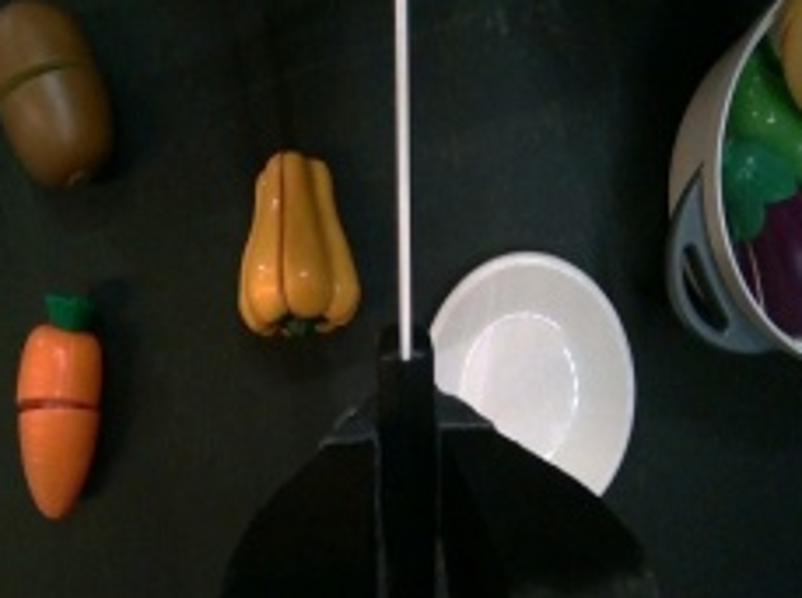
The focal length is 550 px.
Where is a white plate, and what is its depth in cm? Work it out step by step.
Position in the image: (530, 340)
Edge pixels: (449, 295), (633, 410)
Size in pixels = √((633 - 449)² + (410 - 295)²) = 217 px
Real size ≈ 9.5 cm
Distance = focal length × real size / size in pixels = 550 × 9.5 / 217 = 24.1 cm
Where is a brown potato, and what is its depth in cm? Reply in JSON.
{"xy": [47, 85], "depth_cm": 22.6}
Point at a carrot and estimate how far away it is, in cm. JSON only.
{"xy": [57, 382], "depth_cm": 23.7}
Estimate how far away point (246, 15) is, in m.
0.258
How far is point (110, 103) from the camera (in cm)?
24.9
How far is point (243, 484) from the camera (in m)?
0.266
